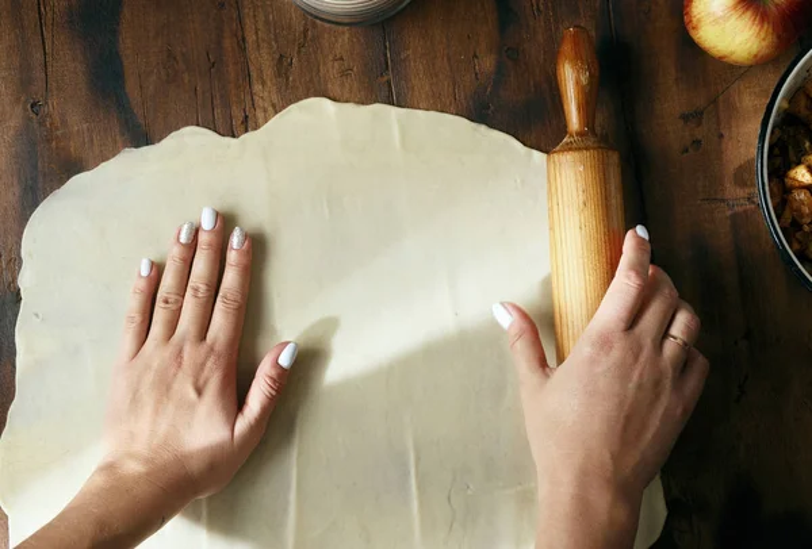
- Before the grasp: does the rolling pin at pixel (582, 198) fit within a 4in grip aperture? Answer yes or no.
- yes
- How wide is the rolling pin handle at pixel (578, 80), so I know how far to open the claw?
- 1.1in
- What is the Euclidean distance between the rolling pin handle at pixel (578, 80) and the rolling pin at pixel (582, 198)?
- 3.3in
- i need the depth for the rolling pin handle at pixel (578, 80)
- 28.8in
- Figure out the length of the rolling pin handle at pixel (578, 80).
- 3.0in
